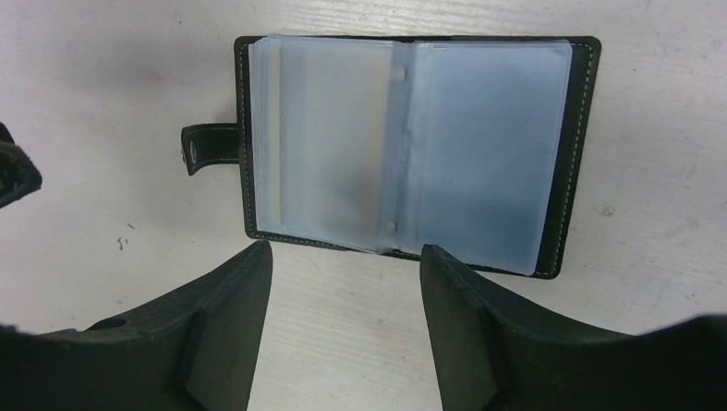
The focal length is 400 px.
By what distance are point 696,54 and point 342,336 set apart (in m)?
0.206

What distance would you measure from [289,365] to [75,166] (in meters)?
0.179

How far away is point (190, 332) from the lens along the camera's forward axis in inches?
2.87

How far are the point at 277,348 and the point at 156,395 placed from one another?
19.1 centimetres

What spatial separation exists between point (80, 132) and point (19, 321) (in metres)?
0.173

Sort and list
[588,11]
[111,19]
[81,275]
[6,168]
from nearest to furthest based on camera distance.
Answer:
[6,168] < [588,11] < [111,19] < [81,275]

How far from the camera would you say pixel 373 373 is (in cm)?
23.1

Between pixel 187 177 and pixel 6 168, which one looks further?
pixel 187 177

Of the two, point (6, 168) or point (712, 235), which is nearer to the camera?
point (6, 168)

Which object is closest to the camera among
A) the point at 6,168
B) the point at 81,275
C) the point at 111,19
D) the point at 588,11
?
the point at 6,168

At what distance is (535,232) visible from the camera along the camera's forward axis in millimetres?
173

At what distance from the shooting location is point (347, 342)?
0.229 m

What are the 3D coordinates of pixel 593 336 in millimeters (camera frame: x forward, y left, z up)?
(66, -38, -21)

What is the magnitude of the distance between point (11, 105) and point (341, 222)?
220 millimetres

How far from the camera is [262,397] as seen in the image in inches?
10.17

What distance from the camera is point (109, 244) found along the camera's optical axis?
250 millimetres

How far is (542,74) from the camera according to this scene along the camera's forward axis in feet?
0.516

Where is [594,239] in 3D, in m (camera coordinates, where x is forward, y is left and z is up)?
(0.182, -0.104, -0.015)

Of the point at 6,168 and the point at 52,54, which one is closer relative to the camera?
the point at 6,168

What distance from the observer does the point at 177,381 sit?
0.068 metres

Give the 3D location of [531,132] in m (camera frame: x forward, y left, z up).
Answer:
(0.165, -0.069, 0.030)

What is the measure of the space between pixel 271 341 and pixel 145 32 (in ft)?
0.608

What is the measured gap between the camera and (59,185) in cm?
24.5
